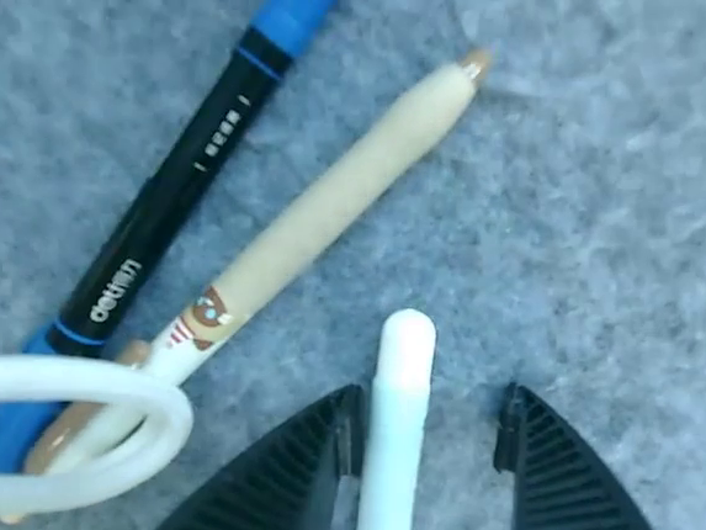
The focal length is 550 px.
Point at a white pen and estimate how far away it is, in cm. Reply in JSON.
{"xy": [404, 369], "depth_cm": 11.3}
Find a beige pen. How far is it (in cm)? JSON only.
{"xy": [91, 425], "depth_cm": 11.8}
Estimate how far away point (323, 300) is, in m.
0.118
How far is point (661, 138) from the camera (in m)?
0.108
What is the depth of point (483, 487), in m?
0.124
